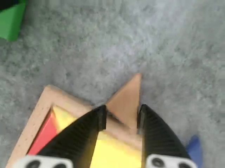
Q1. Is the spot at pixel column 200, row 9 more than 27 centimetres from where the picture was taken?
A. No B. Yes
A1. A.

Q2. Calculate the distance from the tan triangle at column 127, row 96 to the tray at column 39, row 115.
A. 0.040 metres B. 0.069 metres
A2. B.

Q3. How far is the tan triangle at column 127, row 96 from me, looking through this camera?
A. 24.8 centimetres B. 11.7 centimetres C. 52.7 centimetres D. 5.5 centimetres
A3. B.

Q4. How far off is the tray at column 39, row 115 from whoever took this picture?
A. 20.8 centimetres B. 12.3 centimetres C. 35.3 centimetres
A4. B.

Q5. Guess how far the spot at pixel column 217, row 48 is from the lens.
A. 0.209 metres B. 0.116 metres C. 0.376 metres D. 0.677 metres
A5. B.

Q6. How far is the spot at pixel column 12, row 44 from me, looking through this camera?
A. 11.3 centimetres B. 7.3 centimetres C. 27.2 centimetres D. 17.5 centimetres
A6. A.

